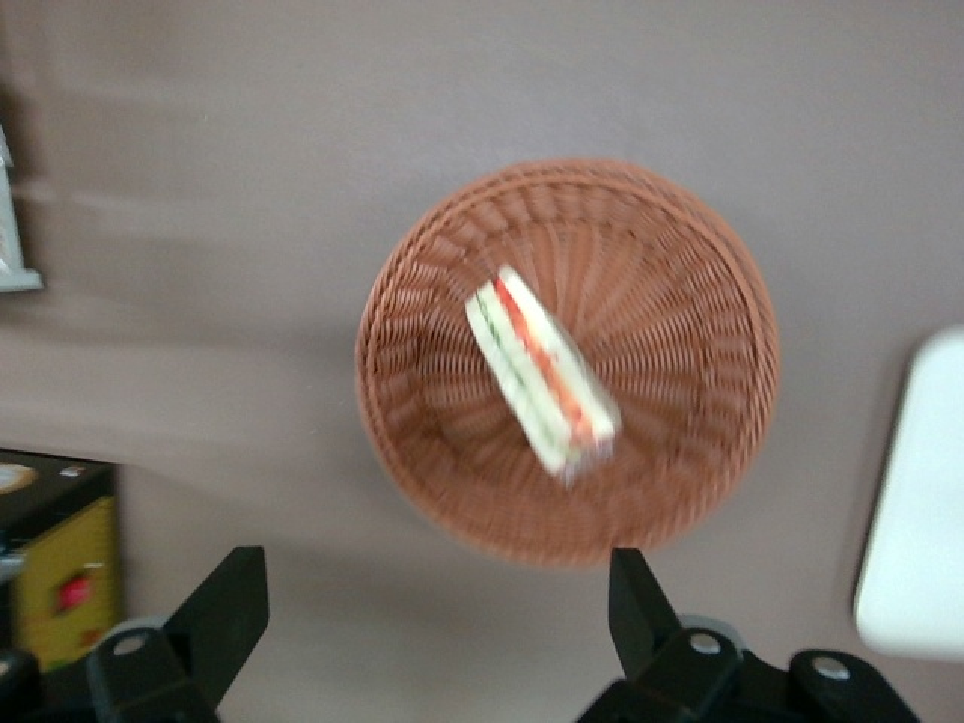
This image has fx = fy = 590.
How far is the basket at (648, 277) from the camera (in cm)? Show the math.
Physical span ~ 28.9 cm
Edge pixels: (357, 363), (777, 363)
Span in pixels = 777 - 357 = 420 px
Depth = focal length * physical span / span in pixels = 590 * 28.9 / 420 = 40.6 cm
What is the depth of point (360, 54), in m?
0.42
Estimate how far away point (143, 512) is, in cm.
51.2
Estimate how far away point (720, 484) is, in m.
0.42
